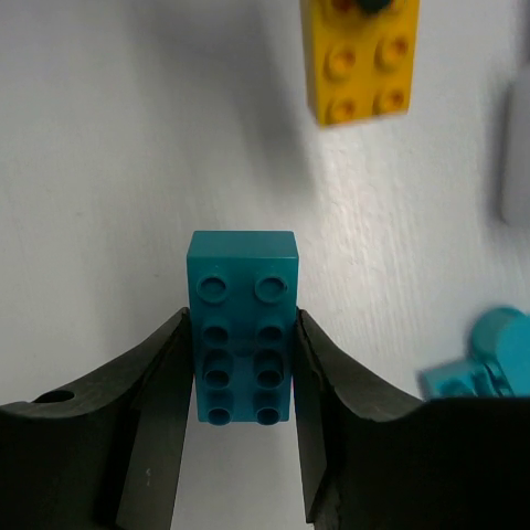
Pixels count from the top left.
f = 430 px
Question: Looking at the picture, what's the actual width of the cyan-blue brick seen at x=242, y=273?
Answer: 3.0cm wide.

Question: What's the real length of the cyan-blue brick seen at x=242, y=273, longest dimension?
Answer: Approximately 6.4cm.

